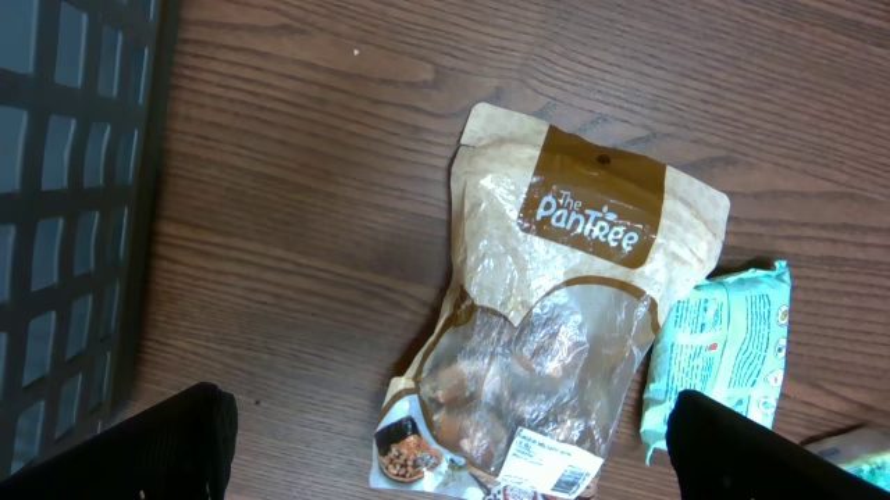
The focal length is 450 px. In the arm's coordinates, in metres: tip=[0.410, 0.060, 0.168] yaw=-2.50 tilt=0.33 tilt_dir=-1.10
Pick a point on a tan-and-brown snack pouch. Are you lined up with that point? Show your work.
Tan-and-brown snack pouch: pixel (588, 228)
Where the gripper would land: (427, 269)
Error right in the image ≈ 0.082 m
Error up in the image ≈ 0.028 m
Image right, in the arm's axes = (cos(yaw), sin(yaw)) = (cos(-2.50), sin(-2.50)) = (-0.801, -0.598)
Image up, in the arm's axes = (-sin(yaw), cos(yaw)) = (0.598, -0.801)
Move = error right · image right + error up · image up = 0.082 · (-0.801, -0.598) + 0.028 · (0.598, -0.801) = (-0.049, -0.071) m
Target = tip + move = (0.410, 0.060) + (-0.049, -0.071) = (0.361, -0.011) m
Length of the move = √((-0.049)² + (-0.071)²) = 0.086 m
Lined up (within 0.02 m)? 0.086 ≥ 0.02, so no
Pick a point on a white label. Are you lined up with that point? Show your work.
White label: pixel (551, 467)
Where the gripper would land: (427, 269)
Error right in the image ≈ 0.069 m
Error up in the image ≈ -0.105 m
Image right, in the arm's axes = (cos(yaw), sin(yaw)) = (cos(-2.50), sin(-2.50)) = (-0.801, -0.598)
Image up, in the arm's axes = (-sin(yaw), cos(yaw)) = (0.598, -0.801)
Move = error right · image right + error up · image up = 0.069 · (-0.801, -0.598) + (-0.105) · (0.598, -0.801) = (-0.118, 0.043) m
Target = tip + move = (0.410, 0.060) + (-0.118, 0.043) = (0.292, 0.103) m
Length of the move = √((-0.118)² + 0.043²) = 0.126 m
Lined up (within 0.02 m)? 0.126 ≥ 0.02, so no
